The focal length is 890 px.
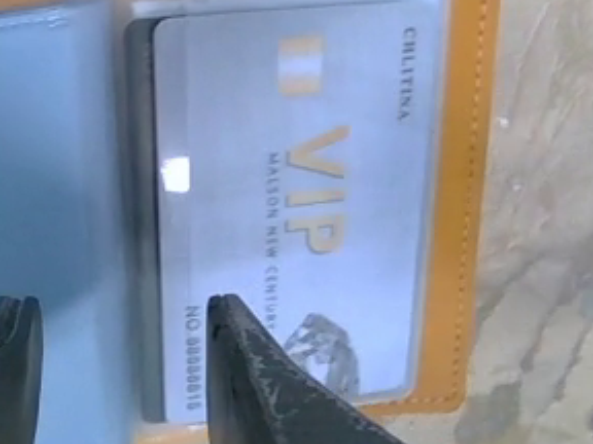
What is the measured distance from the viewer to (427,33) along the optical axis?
0.17 meters

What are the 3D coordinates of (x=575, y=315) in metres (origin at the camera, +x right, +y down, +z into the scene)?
(0.078, 0.026, 0.268)

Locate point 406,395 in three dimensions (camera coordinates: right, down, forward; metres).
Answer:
(0.023, 0.038, 0.204)

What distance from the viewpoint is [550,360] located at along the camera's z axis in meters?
0.27

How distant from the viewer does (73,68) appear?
142mm

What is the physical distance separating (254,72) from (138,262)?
0.137ft

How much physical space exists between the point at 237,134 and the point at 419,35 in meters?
0.04

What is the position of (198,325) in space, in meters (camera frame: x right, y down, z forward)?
(-0.020, 0.021, 0.178)

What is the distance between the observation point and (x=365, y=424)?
0.10m

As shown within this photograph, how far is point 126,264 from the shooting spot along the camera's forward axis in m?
0.17

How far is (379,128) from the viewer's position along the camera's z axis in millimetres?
175

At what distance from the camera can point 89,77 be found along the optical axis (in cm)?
14.5

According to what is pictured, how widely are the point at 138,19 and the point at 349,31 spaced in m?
0.04

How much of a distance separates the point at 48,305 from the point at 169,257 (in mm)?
26

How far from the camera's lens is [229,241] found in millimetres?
173

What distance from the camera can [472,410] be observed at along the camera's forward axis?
258 millimetres

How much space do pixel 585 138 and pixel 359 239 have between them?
8.9 centimetres
